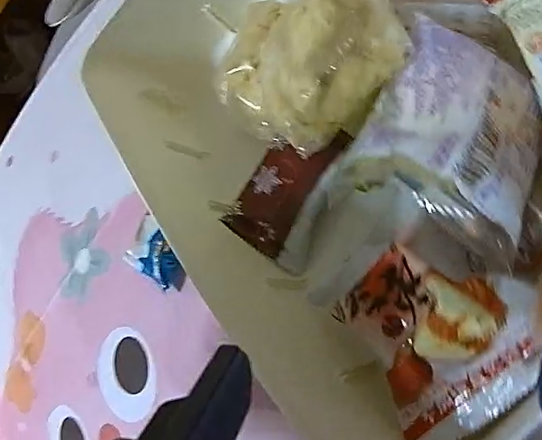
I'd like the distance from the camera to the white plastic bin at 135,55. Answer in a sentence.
Measured from the camera, the white plastic bin at 135,55 is 30.6 cm away.

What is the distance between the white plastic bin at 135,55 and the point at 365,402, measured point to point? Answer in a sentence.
Measured in 3D, the distance from the white plastic bin at 135,55 to the point at 365,402 is 25.1 cm.

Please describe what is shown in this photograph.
A cream-coloured container holding several packaged items rests on a surface printed with flowers and cartoon eyes, with a small blue-and-white wrapped item beside it.

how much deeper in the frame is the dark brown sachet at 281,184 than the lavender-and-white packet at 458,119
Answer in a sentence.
The camera's distance to the dark brown sachet at 281,184 is greater than its distance to the lavender-and-white packet at 458,119 by 9.8 cm.

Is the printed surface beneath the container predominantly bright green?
No, it is pink and white.

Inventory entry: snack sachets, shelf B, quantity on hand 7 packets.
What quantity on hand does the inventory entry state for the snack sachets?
7 packets.

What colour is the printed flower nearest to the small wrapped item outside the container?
The flower is greyish green with a pale centre.

